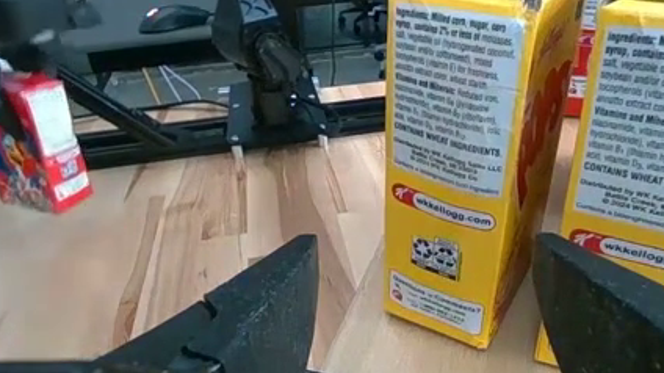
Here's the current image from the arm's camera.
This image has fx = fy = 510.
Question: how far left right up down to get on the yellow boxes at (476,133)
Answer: right by 15 mm; up by 15 mm

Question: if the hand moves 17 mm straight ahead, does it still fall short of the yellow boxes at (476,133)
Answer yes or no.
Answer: yes

